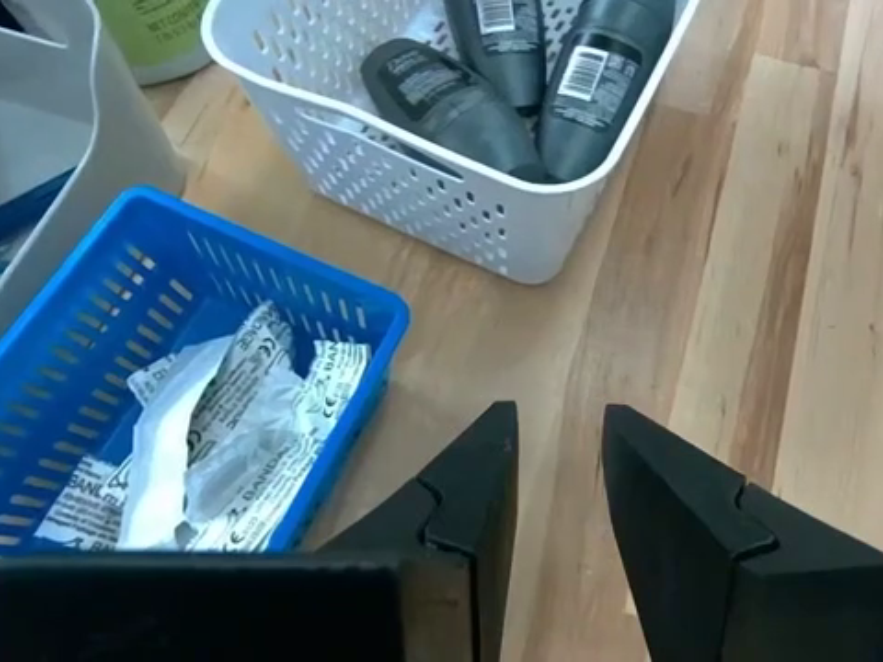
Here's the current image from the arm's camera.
up/down move to align with the white basket @ (293, 45) (tool frame): up by 8.4 centimetres
side shift to align with the white basket @ (293, 45): left by 9.7 centimetres
forward distance from the gripper tips along the gripper's axis to the white basket @ (293, 45): 16.5 centimetres
